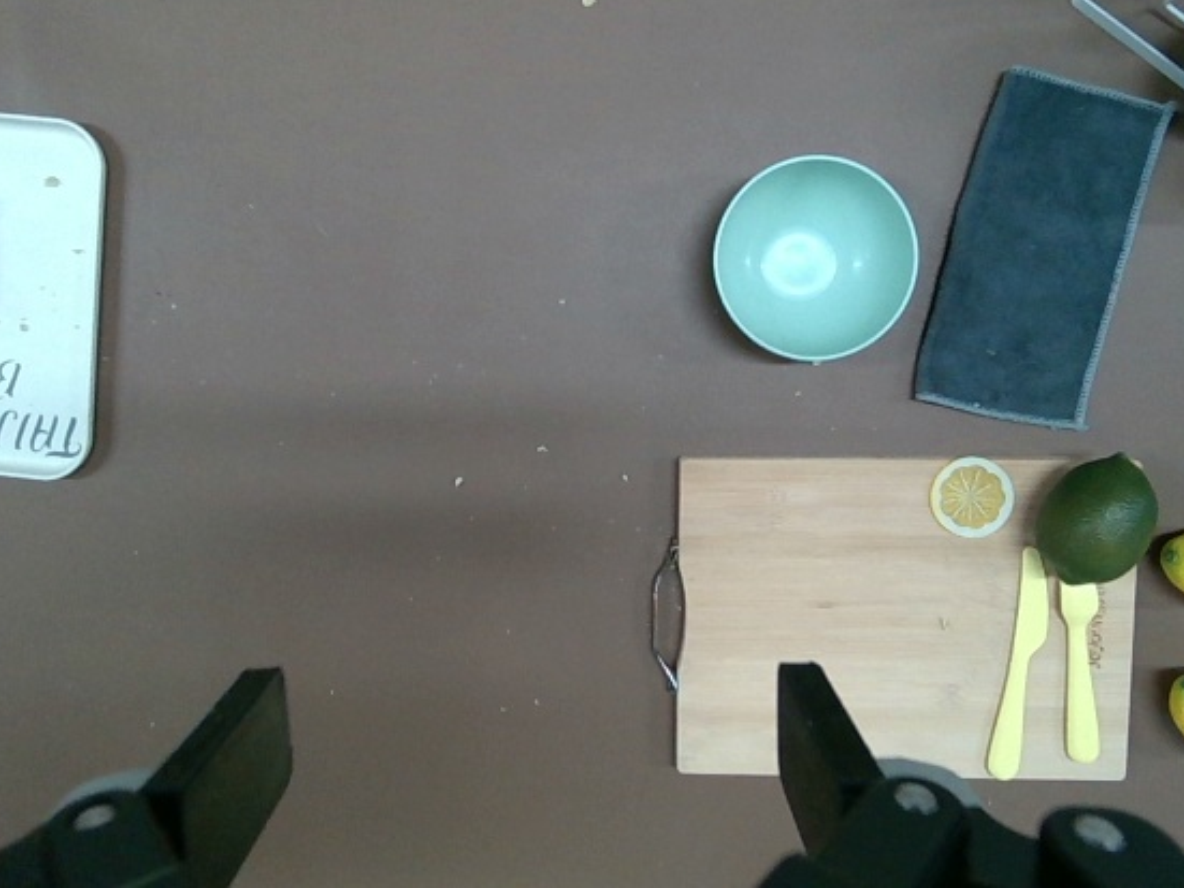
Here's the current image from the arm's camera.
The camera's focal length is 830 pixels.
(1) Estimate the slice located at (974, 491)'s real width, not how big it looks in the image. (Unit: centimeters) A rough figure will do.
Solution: My estimate is 6 cm.
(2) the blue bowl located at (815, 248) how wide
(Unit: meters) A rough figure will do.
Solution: Around 0.13 m across.
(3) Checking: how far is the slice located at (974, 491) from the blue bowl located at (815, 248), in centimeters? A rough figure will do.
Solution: It comes to 21 cm.
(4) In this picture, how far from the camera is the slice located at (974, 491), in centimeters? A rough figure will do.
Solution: Around 59 cm.
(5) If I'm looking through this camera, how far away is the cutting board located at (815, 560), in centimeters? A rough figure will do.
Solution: The camera is 59 cm from the cutting board located at (815, 560).
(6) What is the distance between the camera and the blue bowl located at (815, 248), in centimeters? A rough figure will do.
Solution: Somewhere near 58 cm.
